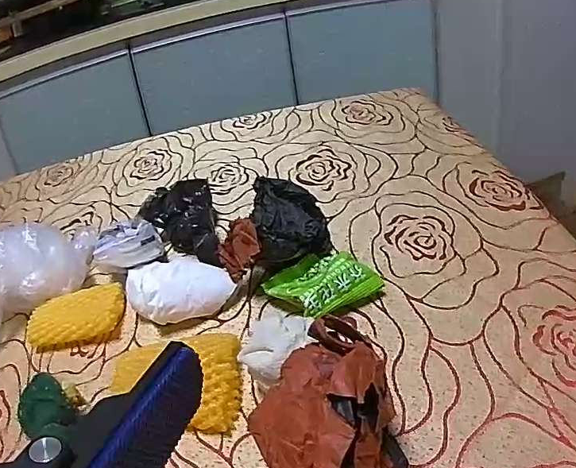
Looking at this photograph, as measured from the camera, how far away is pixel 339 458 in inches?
6.79

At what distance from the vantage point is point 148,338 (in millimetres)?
323

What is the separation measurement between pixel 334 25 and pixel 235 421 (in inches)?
39.69

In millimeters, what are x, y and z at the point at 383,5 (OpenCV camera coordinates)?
(208, -543, 1061)

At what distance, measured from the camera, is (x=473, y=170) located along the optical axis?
1.377 ft

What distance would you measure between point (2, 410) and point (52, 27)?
1129 millimetres

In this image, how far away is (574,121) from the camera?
3.398ft

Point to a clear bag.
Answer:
(15,270)

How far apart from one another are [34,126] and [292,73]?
0.633 meters

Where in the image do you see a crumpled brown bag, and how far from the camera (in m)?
(321,433), 0.179 m

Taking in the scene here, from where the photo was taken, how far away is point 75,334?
0.322 meters

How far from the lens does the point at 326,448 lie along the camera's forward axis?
0.176 meters

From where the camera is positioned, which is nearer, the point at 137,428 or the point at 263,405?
the point at 137,428

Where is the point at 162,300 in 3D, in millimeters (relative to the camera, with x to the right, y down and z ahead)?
(-83, 43, 311)

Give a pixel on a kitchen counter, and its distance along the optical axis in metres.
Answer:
[206, 8], 0.989 metres

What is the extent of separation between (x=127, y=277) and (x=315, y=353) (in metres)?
0.227

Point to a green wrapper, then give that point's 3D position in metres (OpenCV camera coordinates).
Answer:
(321, 284), at (0.020, 0.030, 0.298)

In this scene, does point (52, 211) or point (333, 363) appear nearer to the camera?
point (333, 363)

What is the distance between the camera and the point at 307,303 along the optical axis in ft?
0.955

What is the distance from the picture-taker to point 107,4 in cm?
126.1

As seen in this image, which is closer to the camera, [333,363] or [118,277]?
[333,363]
